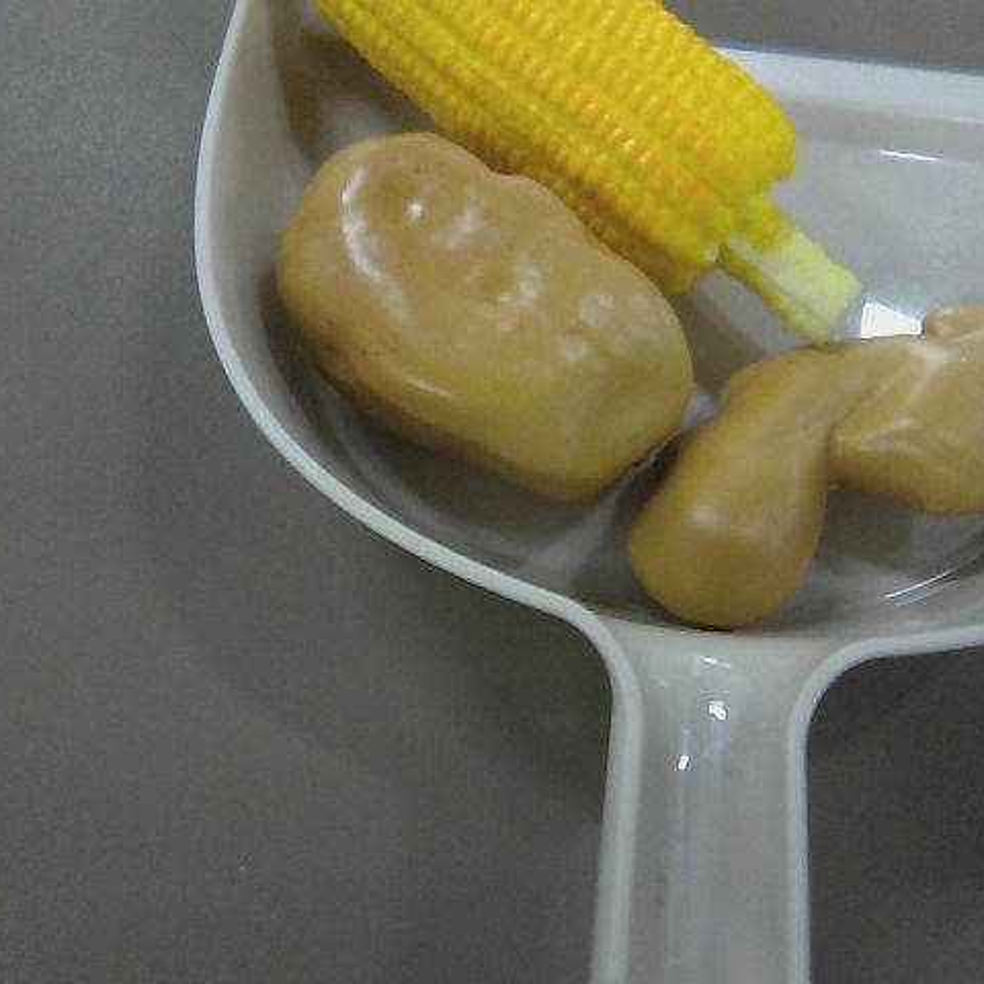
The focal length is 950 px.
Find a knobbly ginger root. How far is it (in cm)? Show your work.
Pixel: (917, 419)
Edges: (849, 343), (929, 512)
Size in pixels = √((929 − 849)² + (512 − 343)²) = 187 px
True size ≈ 4.0 cm
Depth = focal length × true size / size in pixels = 950 × 4.0 / 187 = 20.3 cm
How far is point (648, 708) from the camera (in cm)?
15.6
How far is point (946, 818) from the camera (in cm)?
21.5
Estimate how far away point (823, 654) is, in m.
0.160
